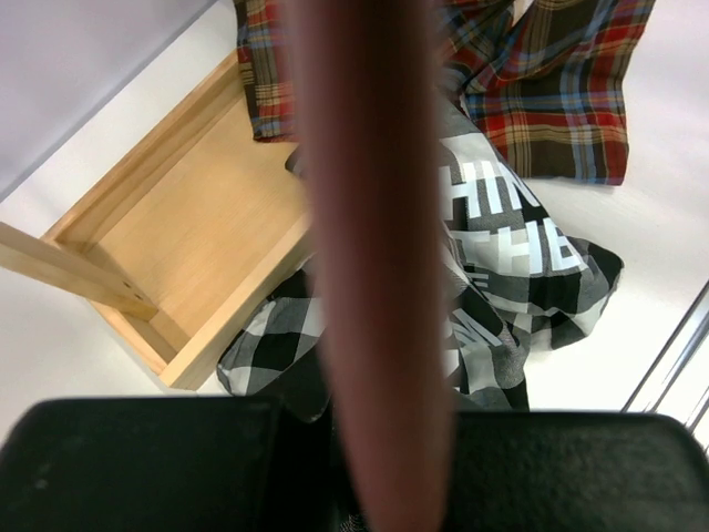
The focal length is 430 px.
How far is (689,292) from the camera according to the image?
15.48 inches

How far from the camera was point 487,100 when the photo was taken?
491 mm

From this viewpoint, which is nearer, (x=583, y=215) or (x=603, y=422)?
(x=603, y=422)

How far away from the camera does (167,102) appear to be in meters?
0.574

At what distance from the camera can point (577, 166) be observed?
434 mm

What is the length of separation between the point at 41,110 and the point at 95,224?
0.210 metres

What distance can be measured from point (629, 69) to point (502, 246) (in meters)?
0.367

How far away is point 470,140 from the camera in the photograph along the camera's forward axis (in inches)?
11.09

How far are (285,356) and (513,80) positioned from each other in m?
0.357

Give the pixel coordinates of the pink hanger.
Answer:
[377, 222]

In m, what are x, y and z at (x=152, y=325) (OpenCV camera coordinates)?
(-0.222, 0.063, 0.460)

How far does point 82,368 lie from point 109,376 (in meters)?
0.035

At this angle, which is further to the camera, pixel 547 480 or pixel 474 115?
pixel 474 115

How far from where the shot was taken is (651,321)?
0.390m

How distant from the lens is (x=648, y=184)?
0.434 metres

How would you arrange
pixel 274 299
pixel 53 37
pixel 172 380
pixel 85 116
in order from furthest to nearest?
pixel 85 116 > pixel 53 37 > pixel 274 299 > pixel 172 380

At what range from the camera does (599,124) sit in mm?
450

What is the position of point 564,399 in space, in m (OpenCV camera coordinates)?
(0.180, 0.117, 0.379)
